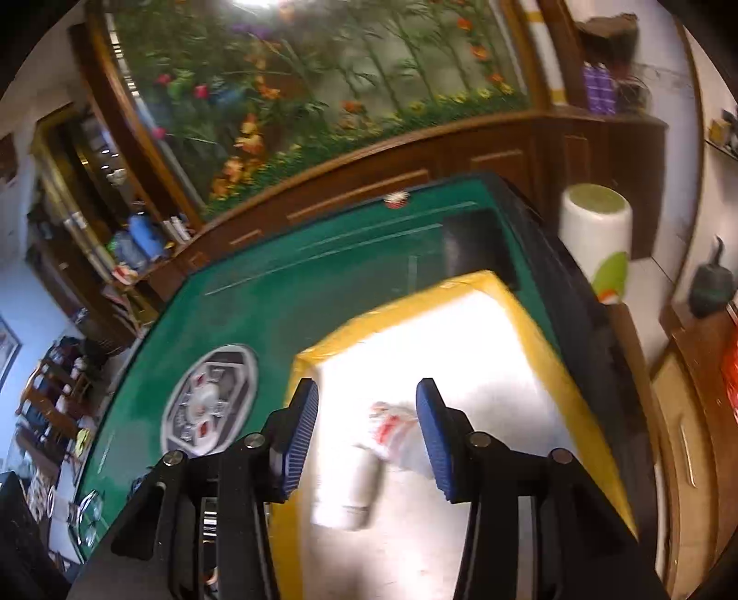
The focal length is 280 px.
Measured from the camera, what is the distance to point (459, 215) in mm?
369

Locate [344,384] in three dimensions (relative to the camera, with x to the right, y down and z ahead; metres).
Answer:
(-0.019, 0.060, 0.228)

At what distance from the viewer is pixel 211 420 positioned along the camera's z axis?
0.280 metres

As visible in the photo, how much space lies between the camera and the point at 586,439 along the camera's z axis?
4.04 inches

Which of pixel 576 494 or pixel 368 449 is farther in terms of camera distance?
pixel 368 449

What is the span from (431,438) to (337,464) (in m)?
0.108

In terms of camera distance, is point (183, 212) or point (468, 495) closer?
point (468, 495)

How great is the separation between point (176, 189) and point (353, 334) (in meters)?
1.573

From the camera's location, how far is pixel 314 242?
0.498 m

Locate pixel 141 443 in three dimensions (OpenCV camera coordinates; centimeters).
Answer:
(-35.0, 20.5, 29.8)

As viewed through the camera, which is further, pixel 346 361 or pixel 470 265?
pixel 470 265

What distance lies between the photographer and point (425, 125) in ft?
3.098

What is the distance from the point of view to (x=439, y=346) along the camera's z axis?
20.9 centimetres

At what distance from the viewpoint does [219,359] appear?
0.360 metres

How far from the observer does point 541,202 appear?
40.33 inches

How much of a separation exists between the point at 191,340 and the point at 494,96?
4.165 feet

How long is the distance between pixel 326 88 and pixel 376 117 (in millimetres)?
252
